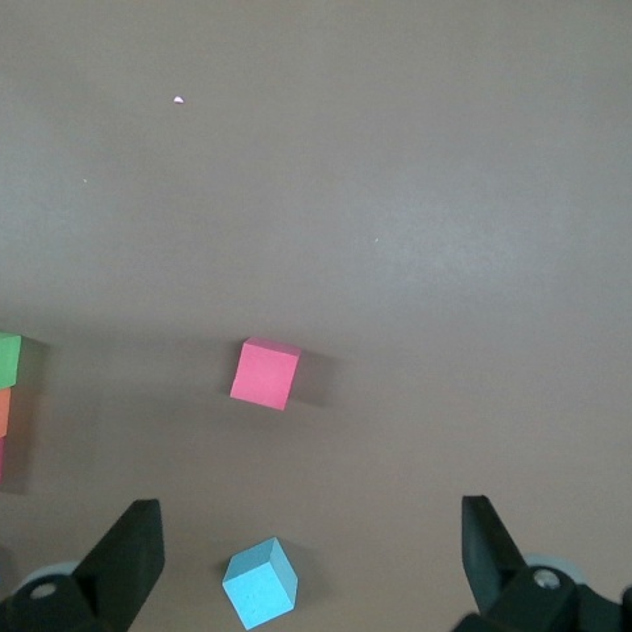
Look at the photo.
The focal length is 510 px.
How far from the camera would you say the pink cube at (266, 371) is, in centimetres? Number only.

53.2

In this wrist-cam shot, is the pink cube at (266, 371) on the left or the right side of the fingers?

left

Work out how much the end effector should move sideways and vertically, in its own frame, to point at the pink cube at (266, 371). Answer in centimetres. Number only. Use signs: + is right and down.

[-6.9, 3.9]

